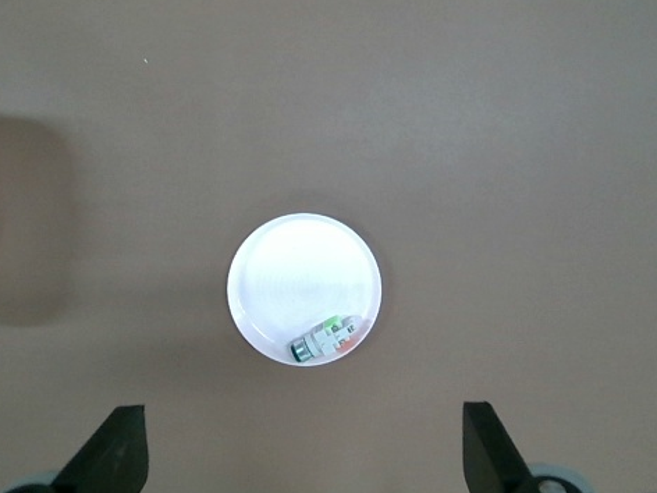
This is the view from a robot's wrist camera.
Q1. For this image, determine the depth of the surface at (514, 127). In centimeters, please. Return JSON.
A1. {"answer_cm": 63.4}

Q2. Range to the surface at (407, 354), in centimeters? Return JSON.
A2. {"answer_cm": 66.9}

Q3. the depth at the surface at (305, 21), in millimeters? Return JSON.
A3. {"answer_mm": 628}

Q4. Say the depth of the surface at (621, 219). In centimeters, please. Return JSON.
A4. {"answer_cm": 64.2}

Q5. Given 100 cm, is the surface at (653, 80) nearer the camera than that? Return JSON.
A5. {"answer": true}

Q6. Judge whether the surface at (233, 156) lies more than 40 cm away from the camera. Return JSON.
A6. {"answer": true}

